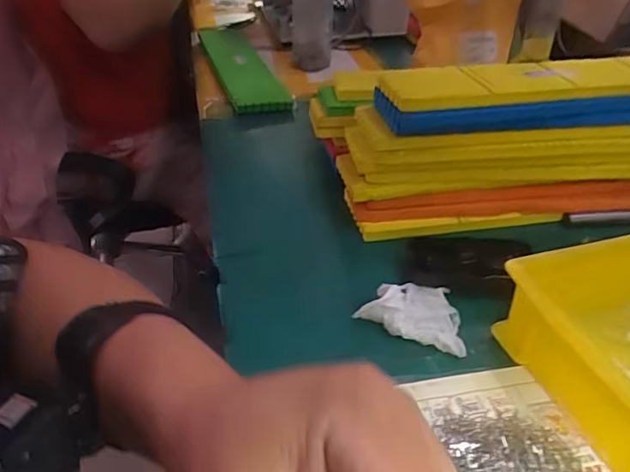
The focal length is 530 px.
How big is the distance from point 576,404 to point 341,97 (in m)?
0.382

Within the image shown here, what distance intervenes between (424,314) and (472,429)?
3.99 inches

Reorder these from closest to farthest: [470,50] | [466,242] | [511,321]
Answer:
[511,321] → [466,242] → [470,50]

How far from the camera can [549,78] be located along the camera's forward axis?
0.488m

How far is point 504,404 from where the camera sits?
376mm

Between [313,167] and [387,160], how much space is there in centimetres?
15.7

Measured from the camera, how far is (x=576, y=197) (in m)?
0.536

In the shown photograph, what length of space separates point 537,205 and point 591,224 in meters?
0.064

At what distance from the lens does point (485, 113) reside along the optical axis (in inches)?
18.34

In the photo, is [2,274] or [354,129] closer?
[2,274]

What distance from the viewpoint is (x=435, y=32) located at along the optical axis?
667 mm

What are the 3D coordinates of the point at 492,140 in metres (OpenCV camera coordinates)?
(0.163, -0.088, 0.488)

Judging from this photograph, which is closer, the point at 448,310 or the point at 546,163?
the point at 448,310

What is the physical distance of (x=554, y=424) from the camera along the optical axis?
0.362 meters

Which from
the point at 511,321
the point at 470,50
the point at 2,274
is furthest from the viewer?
the point at 470,50

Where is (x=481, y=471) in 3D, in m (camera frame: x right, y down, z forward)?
(0.101, 0.143, 0.323)

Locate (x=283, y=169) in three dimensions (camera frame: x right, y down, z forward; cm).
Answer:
(-3.9, -8.3, 65.4)

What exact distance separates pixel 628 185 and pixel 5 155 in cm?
93.2

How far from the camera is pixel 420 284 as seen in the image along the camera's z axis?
45.2cm

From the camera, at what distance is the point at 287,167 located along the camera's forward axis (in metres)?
0.650

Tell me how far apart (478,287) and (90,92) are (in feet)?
2.772

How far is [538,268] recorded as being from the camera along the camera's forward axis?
39.0cm
